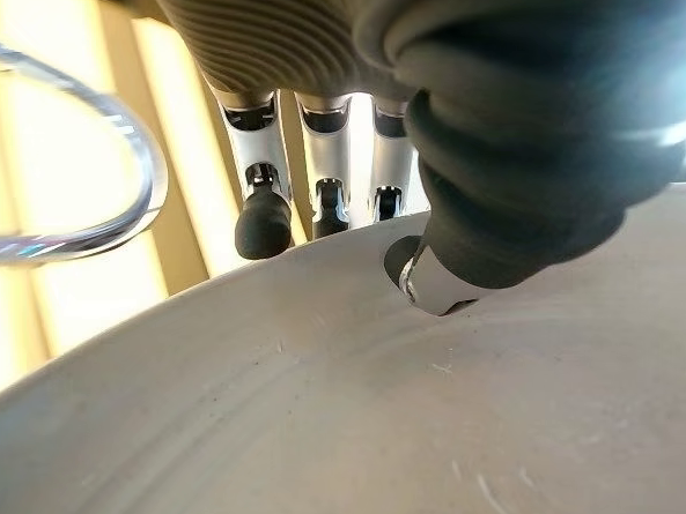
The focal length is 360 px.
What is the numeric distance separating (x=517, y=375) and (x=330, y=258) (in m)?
0.072

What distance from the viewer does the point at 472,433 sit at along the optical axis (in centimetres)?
10.4

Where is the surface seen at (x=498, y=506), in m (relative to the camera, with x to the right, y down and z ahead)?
(0.041, 0.066, 0.092)

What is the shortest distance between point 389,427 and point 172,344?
6.7cm

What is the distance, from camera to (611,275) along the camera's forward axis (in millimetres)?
132

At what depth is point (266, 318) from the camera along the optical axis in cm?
11.4

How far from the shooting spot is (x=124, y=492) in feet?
0.291

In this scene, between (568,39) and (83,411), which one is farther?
(83,411)

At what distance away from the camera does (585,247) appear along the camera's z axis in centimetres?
6.9

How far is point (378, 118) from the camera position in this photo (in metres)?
0.139

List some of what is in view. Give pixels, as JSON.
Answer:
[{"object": "curved chrome faucet", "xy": [147, 190]}]

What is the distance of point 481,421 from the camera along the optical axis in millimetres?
106

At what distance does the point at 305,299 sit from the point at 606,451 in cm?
9.6

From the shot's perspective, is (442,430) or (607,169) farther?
(442,430)

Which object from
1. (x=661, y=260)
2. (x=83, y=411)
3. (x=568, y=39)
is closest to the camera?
(x=568, y=39)

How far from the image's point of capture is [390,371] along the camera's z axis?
11.5cm

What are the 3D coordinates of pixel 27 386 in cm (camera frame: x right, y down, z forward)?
(-7.6, 3.1, 8.7)

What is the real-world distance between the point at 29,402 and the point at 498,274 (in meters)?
0.112
